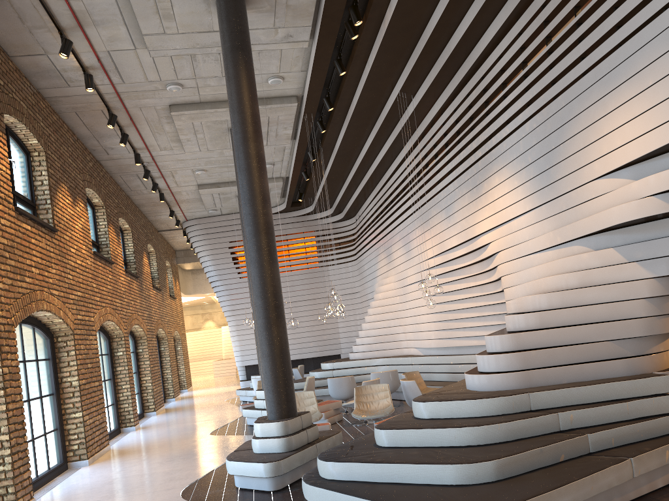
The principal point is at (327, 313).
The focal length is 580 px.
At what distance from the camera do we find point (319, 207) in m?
18.7

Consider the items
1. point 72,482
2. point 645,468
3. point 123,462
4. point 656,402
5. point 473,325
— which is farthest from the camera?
point 473,325

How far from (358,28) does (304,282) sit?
11.7 meters

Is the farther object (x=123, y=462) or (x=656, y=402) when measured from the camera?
(x=123, y=462)

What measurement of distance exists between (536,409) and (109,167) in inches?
457

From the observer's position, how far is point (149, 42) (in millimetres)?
8028

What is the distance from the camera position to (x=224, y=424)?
12410 millimetres

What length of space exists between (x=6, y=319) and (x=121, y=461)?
3465 millimetres

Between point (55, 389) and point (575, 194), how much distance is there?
320 inches

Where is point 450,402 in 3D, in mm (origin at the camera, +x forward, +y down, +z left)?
(5344, 831, -1138)

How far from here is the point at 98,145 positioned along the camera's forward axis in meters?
12.0

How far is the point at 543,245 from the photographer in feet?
22.7

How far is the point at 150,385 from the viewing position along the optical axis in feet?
52.8

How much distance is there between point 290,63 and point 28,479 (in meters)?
7.28

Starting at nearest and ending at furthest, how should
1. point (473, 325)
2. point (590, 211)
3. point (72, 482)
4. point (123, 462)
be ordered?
point (590, 211) → point (72, 482) → point (123, 462) → point (473, 325)

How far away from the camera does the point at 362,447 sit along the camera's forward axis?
549 cm

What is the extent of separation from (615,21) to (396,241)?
8480 millimetres

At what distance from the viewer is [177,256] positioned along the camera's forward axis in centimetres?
2557

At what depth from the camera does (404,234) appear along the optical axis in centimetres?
1296

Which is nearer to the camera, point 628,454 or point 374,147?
point 628,454

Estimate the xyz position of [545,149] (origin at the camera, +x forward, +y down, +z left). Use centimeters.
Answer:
(669, -190, -253)

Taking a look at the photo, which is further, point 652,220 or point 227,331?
point 227,331

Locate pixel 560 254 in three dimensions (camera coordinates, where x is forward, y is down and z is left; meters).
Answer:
(6.60, -0.67, -2.67)
